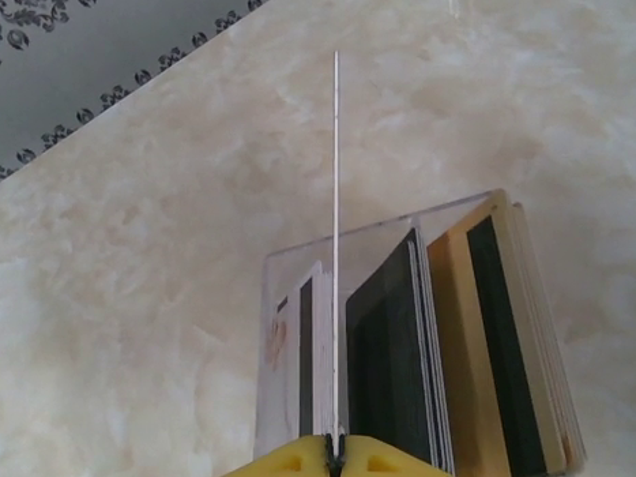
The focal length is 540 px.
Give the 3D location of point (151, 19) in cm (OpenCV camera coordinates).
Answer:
(-13.4, -17.7, 44.4)

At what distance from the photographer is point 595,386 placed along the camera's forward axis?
0.205 m

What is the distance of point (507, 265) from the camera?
17.0 cm

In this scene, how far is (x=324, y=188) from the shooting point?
299 millimetres

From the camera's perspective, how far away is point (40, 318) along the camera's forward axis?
12.06 inches

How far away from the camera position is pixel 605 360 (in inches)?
8.22

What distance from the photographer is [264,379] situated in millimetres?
245

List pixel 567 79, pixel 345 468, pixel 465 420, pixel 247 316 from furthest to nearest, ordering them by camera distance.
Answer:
pixel 567 79 → pixel 247 316 → pixel 465 420 → pixel 345 468

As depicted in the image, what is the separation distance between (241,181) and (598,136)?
0.194 metres

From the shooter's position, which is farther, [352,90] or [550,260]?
[352,90]

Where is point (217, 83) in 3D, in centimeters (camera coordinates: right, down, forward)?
(-7.0, -10.7, 37.8)

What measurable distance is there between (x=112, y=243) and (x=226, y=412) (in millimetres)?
137

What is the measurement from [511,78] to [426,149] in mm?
67

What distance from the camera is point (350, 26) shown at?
0.371m

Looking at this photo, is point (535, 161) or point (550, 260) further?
point (535, 161)

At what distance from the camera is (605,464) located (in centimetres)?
18.9

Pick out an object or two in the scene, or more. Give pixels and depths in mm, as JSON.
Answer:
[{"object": "credit card", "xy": [387, 355], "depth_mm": 184}, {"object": "box", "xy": [277, 342], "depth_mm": 238}]

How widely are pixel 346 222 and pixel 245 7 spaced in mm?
292
